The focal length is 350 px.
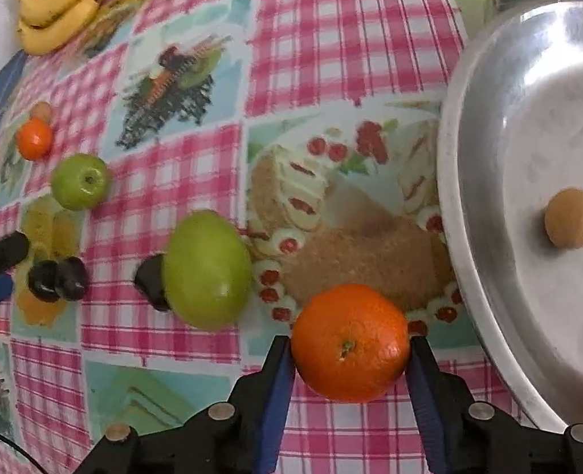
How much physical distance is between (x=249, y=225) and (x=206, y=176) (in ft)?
0.130

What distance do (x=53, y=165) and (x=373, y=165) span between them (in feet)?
0.865

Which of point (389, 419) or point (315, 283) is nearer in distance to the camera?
point (389, 419)

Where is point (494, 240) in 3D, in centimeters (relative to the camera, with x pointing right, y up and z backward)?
(7.7, -0.1, -11.7)

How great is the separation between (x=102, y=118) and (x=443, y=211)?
9.80 inches

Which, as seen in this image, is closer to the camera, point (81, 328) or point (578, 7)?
point (578, 7)

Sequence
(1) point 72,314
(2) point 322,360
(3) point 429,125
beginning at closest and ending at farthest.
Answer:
(2) point 322,360, (3) point 429,125, (1) point 72,314

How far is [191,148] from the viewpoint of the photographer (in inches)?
7.44

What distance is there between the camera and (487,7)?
0.149 meters

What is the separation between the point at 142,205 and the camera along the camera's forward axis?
19.3 cm

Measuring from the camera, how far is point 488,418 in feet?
0.209

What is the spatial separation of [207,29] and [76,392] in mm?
261

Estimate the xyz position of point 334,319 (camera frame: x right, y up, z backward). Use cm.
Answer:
(1.3, -2.5, -10.4)

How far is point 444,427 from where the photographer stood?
0.066 metres

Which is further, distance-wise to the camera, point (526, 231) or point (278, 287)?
point (278, 287)

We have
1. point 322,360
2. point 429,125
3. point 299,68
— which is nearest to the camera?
point 322,360

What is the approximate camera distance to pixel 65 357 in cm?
19.5

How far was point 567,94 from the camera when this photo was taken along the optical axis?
0.404 feet

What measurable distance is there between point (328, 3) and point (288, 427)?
0.235m

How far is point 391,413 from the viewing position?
0.124 m

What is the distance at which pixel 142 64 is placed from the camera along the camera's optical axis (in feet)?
0.758

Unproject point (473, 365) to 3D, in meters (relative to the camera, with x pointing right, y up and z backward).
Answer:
(0.071, -0.051, -0.118)

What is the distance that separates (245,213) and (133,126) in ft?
0.392
